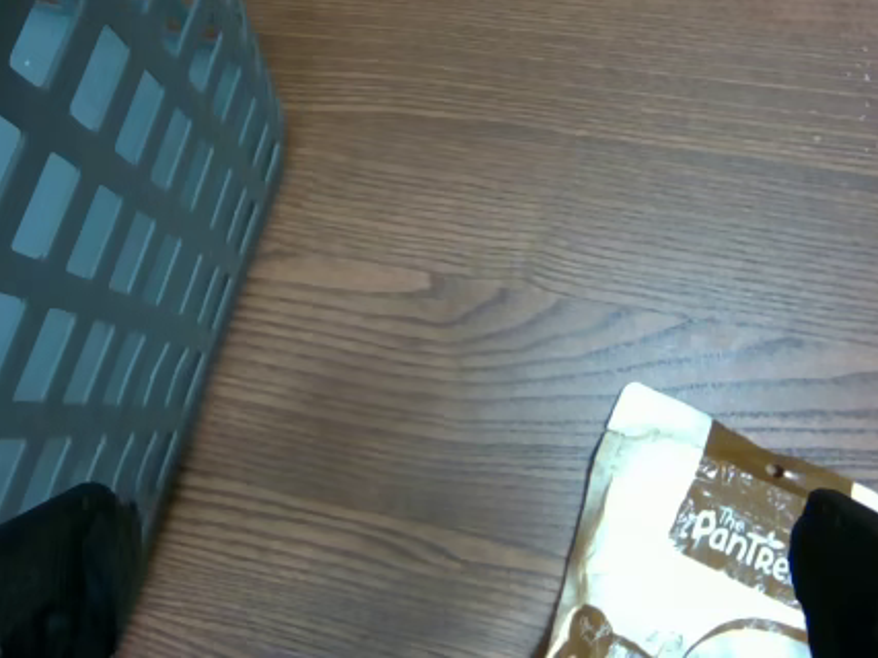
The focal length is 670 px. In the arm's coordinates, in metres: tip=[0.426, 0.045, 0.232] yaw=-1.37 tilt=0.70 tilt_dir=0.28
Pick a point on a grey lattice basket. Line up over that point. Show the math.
Grey lattice basket: at (35, 122)
Where the gripper would land: (473, 477)
Gap right in the image ≈ -0.104 m
Gap up in the image ≈ 0.089 m
Image right, in the arm's axes = (cos(yaw), sin(yaw)) = (cos(-1.37), sin(-1.37)) = (0.199, -0.980)
Image up, in the arm's axes = (-sin(yaw), cos(yaw)) = (0.980, 0.199)
Move = gap right * image right + gap up * image up = -0.104 * (0.199, -0.980) + 0.089 * (0.980, 0.199) = (0.067, 0.120) m
Target = tip + move = (0.426, 0.045) + (0.067, 0.120) = (0.493, 0.165) m
Length of the move = sqrt(0.067^2 + 0.120^2) = 0.137 m
Already lined up (within 0.02 m)? 0.137 >= 0.02, so no
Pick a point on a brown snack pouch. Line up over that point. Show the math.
Brown snack pouch: at (679, 593)
Where the gripper would land: (473, 477)
Gap right in the image ≈ 0.094 m
Gap up in the image ≈ -0.050 m
Image right, in the arm's axes = (cos(yaw), sin(yaw)) = (cos(-1.37), sin(-1.37)) = (0.199, -0.980)
Image up, in the arm's axes = (-sin(yaw), cos(yaw)) = (0.980, 0.199)
Move = gap right * image right + gap up * image up = 0.094 * (0.199, -0.980) + (-0.050) * (0.980, 0.199) = (-0.030, -0.102) m
Target = tip + move = (0.426, 0.045) + (-0.030, -0.102) = (0.396, -0.057) m
Length of the move = sqrt((-0.030)^2 + (-0.102)^2) = 0.106 m
Already lined up (within 0.02 m)? 0.106 >= 0.02, so no
